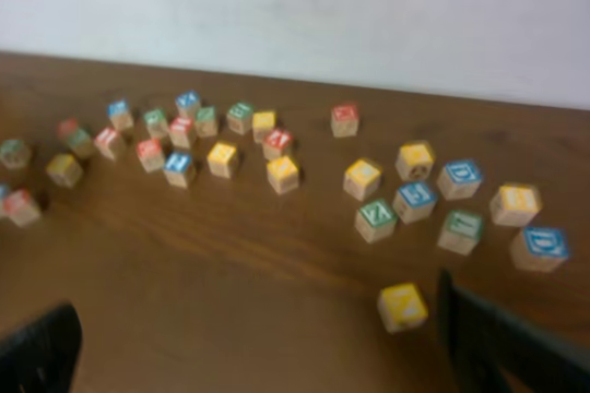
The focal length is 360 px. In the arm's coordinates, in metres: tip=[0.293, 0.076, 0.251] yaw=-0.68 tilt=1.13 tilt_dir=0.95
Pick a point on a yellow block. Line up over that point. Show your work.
Yellow block: pixel (281, 167)
Where the gripper would land: below the picture
Error right in the picture ≈ 0.008 m
Error up in the picture ≈ 0.274 m
Picture right, in the arm's axes = (cos(yaw), sin(yaw)) = (cos(-0.68), sin(-0.68)) = (0.778, -0.629)
Picture up, in the arm's axes = (-sin(yaw), cos(yaw)) = (0.629, 0.778)
Move = error right · picture right + error up · picture up = 0.008 · (0.778, -0.629) + 0.274 · (0.629, 0.778) = (0.179, 0.208) m
New position = tip + move = (0.293, 0.076) + (0.179, 0.208) = (0.472, 0.284) m
Length of the move = √(0.179² + 0.208²) = 0.274 m
Lined up before the move (within 0.02 m)? 0.274 ≥ 0.02, so no
